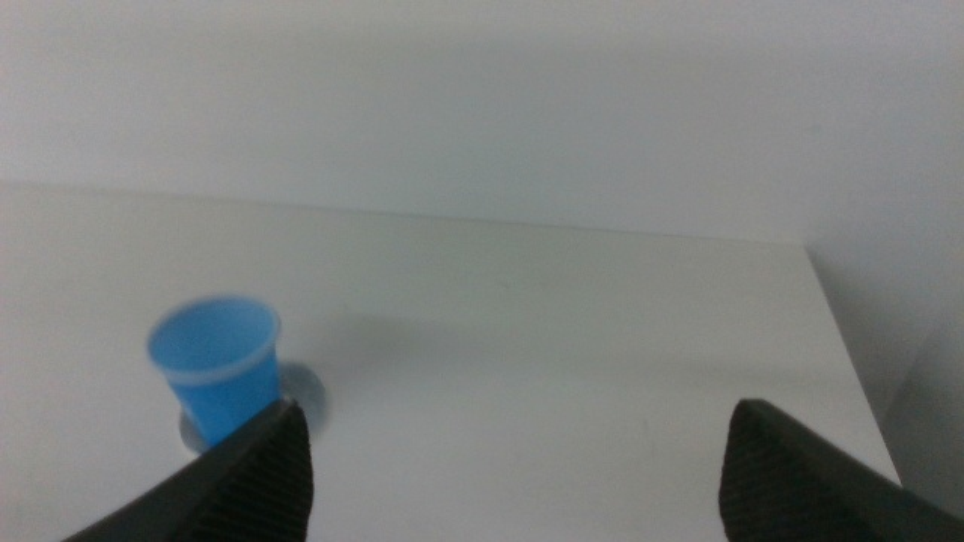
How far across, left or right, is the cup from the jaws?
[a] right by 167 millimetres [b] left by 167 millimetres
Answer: b
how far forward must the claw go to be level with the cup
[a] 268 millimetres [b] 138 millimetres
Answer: a
